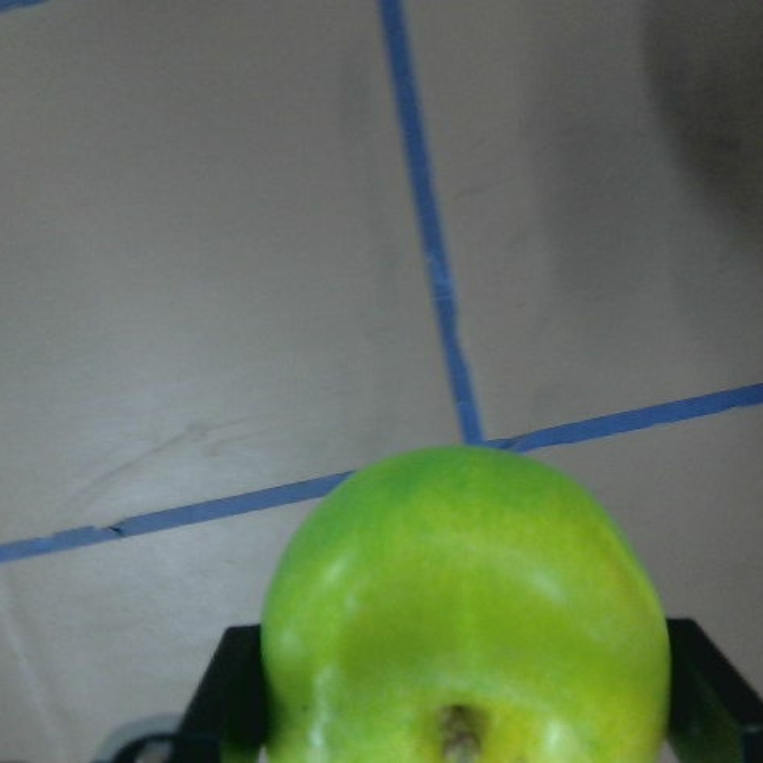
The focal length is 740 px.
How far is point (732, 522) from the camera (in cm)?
36.1
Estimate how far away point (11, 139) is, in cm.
31.4
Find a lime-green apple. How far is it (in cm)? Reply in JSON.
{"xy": [464, 612], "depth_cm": 13.0}
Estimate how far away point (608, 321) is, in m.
0.335
